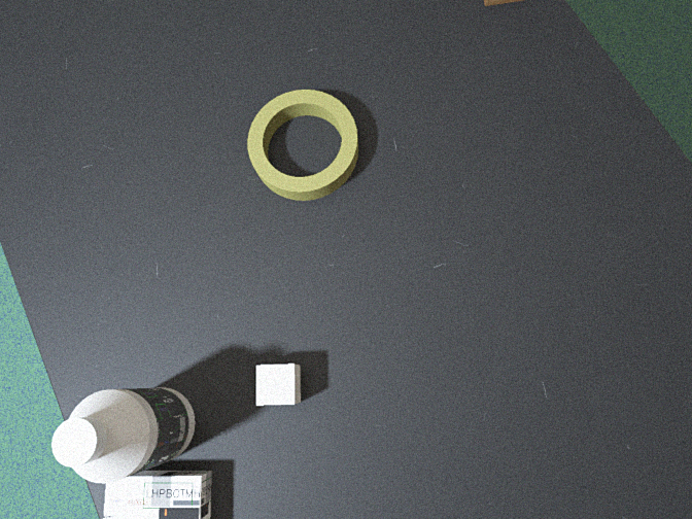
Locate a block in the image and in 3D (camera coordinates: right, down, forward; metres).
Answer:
[278,384], at (-0.057, 0.104, 0.432)

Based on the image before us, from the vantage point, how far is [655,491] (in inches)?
16.78

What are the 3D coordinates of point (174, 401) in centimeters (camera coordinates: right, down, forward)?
(-14.6, 12.0, 43.6)

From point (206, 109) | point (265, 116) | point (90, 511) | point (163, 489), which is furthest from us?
point (90, 511)

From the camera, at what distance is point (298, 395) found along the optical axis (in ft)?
1.467

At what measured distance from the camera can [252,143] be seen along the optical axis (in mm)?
492

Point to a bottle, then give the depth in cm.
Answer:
[124,433], 35.5 cm

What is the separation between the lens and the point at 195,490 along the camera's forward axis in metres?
0.421

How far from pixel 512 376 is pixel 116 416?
31.8 cm

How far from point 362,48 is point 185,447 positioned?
422 mm

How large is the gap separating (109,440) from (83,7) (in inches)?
18.87

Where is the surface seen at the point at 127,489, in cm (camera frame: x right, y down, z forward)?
(-18.2, 19.1, 42.5)

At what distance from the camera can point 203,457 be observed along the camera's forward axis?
1.488 ft

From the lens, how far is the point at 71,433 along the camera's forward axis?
1.090ft

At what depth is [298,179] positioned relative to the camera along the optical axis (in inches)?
18.93

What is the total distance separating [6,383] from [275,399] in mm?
1149

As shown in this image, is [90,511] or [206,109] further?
[90,511]

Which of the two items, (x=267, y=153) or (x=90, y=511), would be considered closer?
(x=267, y=153)

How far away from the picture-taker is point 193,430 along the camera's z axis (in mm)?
457
